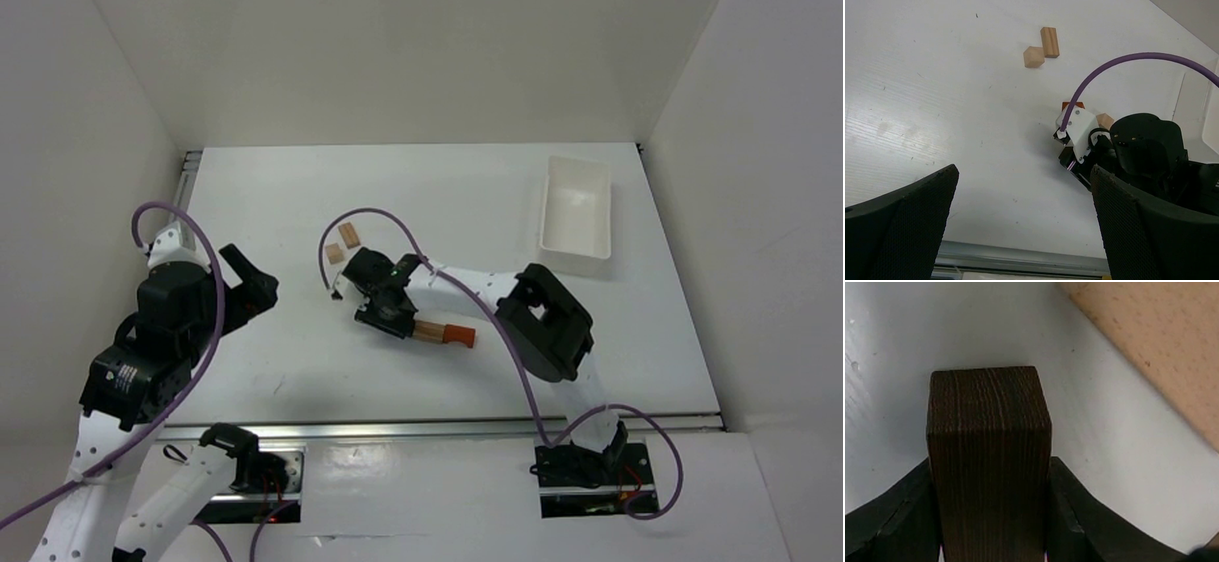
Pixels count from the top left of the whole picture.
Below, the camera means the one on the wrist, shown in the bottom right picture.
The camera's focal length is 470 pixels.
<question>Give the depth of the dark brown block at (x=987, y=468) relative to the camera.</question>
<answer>114 mm</answer>
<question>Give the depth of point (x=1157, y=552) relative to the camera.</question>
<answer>75 mm</answer>
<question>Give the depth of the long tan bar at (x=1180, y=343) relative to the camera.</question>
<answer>122 mm</answer>
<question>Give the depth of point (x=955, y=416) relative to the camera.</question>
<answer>111 mm</answer>
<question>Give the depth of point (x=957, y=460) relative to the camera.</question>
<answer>111 mm</answer>
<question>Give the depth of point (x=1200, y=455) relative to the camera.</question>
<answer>170 mm</answer>
